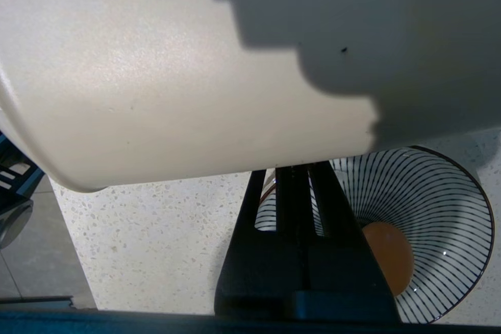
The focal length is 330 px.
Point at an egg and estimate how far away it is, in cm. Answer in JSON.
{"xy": [387, 241], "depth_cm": 23.1}
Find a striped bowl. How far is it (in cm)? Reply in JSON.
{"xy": [410, 190], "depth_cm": 24.1}
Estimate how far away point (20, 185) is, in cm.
72.3
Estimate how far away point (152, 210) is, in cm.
25.8
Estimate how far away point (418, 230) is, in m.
0.255
